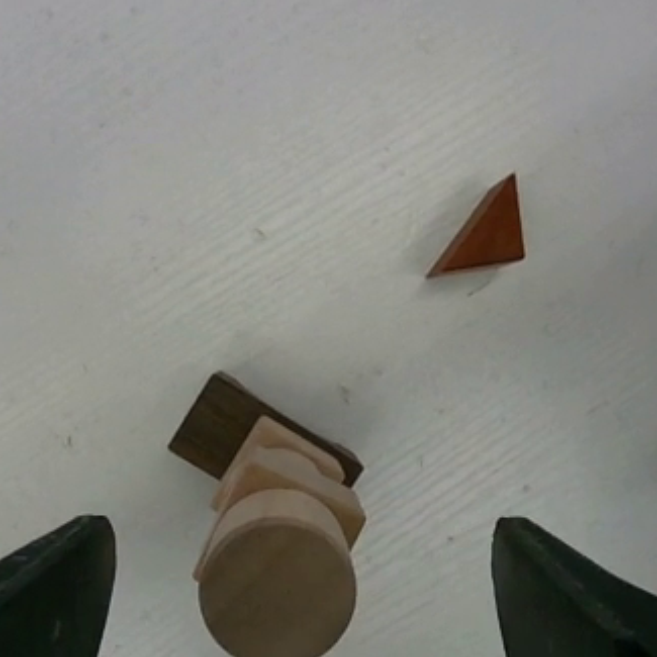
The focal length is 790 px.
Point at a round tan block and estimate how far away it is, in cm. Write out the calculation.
Location: (277, 581)
Opposite edges: (201, 579), (354, 579)
Size in the image = 354 - 201 = 153 px
Physical size ≈ 3.1 cm
Depth = focal length × physical size / size in the image = 790 × 3.1 / 153 = 16.0 cm
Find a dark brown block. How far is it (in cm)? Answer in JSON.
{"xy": [225, 413], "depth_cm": 26.3}
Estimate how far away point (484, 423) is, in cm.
31.1
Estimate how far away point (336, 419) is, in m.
0.301
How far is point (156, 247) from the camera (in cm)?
28.1
